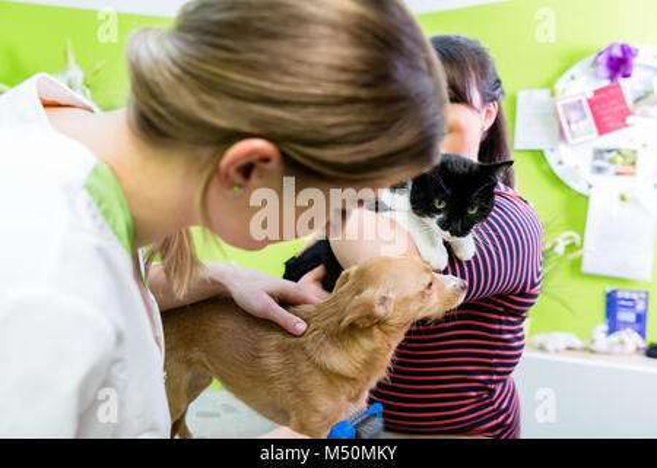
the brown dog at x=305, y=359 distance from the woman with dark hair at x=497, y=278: 0.36 metres.
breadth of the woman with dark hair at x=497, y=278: 0.45 metres.
